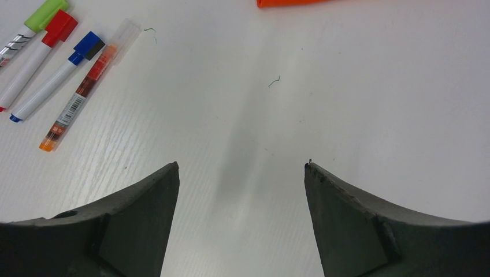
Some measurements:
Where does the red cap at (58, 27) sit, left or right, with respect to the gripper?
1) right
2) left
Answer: 2)
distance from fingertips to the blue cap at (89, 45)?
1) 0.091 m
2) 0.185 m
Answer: 2)
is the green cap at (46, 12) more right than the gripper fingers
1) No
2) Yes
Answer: 1)
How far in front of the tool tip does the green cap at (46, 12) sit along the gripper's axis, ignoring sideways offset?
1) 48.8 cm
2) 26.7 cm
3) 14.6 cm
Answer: 3)
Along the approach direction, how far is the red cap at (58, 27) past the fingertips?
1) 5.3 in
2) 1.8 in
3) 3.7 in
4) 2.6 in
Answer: 1)
